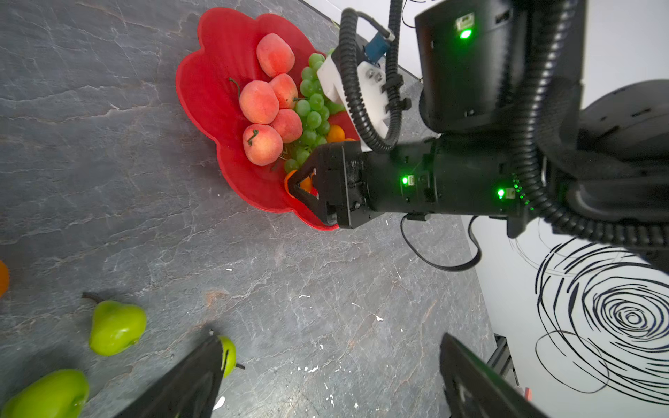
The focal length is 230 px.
Guess how far the red scalloped fruit bowl near [213, 72] is from the lens. (in centimetres) Reply in plain English.
Along the camera's viewing axis, the red scalloped fruit bowl near [213, 72] is 23.8 cm out.
depth of pixel [293, 346]
(in centimetres) Reply in plain English.
From where the picture was taken, pixel [293, 346] is about 25.3 cm away.
How far from the camera would you say pixel [363, 277] is in centimetres? Reply in plain English.
Pixel [363, 277] has a depth from the camera of 34.7 cm.
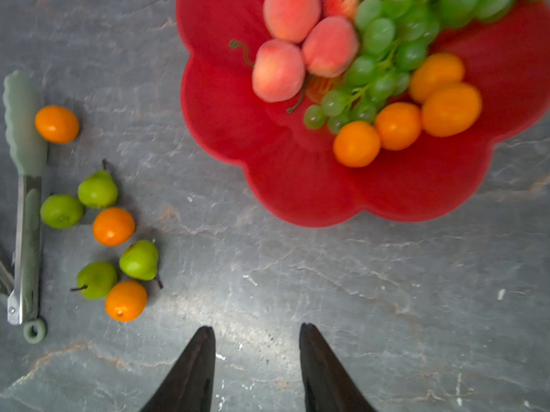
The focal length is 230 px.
Guess how far pixel [156, 138] is from the lens. (in centimetres) Reply in plain English.
Along the camera's viewing axis, pixel [156, 138] is 22.0 cm out.
depth of the bowl near [290, 185]
(in centimetres) Reply in plain English.
From where the picture was taken, the bowl near [290, 185] is about 17.7 cm away.
How far from the camera would you say pixel [351, 189] is in centimetres? Reply in plain English.
Pixel [351, 189] has a depth from the camera of 17.7 cm.
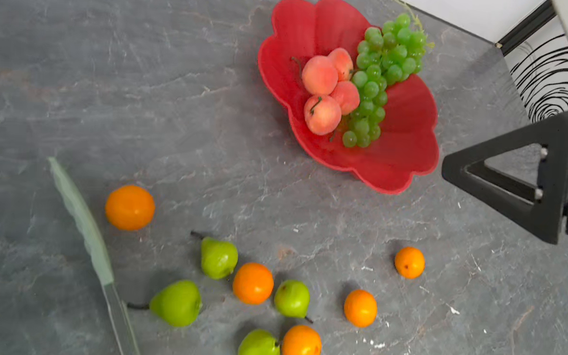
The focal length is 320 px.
Guess how far pixel [393, 150] is from the lens. (in centimetres) Reply in plain English.
Along the camera's viewing axis, pixel [393, 150] is 41.5 cm out.
depth of the fruit bowl near [401, 160]
(in centimetres) Reply in plain English.
From where the picture was taken, the fruit bowl near [401, 160] is about 39.6 cm away.
How far from the camera would you say the grapes near [381, 67] is in centimetres? Reply in plain English.
The grapes near [381, 67] has a depth from the camera of 42.6 cm.
